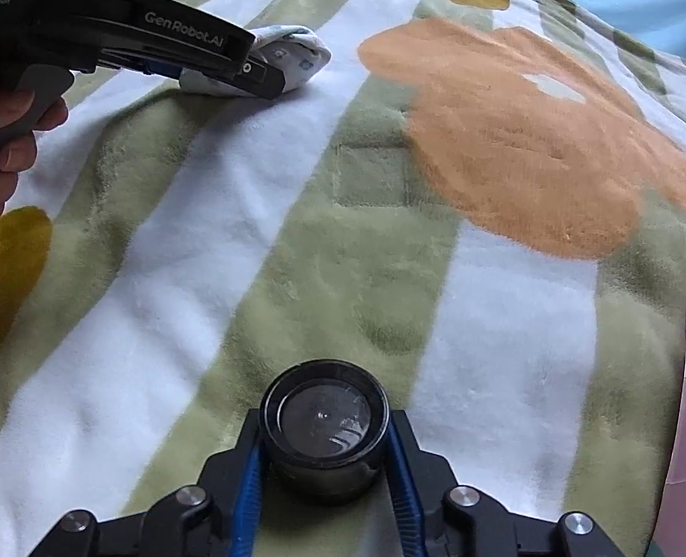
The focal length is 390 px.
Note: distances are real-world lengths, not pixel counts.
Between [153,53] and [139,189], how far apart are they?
0.280 feet

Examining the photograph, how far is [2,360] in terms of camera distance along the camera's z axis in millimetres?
119

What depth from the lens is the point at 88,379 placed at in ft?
0.402

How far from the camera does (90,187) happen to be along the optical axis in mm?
185

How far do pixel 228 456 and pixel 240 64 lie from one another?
138mm

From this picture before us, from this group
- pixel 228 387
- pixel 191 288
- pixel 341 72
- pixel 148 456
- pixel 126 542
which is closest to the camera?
pixel 126 542

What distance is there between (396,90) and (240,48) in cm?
11.0

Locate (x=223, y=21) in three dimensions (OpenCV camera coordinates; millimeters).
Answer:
(-42, -98, 118)

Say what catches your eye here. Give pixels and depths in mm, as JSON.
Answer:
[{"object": "small round black jar", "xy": [324, 437], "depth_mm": 95}, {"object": "sock", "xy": [298, 55], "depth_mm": 194}]

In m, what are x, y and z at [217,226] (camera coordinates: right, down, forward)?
(-0.055, -0.024, 0.168)

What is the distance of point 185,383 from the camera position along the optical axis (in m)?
0.129

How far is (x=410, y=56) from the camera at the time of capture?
0.791 feet

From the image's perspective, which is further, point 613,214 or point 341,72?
point 341,72

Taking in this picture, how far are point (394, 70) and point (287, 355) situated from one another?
0.193 m

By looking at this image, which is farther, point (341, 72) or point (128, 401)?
point (341, 72)

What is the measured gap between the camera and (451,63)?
0.235 meters

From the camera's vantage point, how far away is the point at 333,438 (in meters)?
0.095

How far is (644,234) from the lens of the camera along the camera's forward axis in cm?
14.8
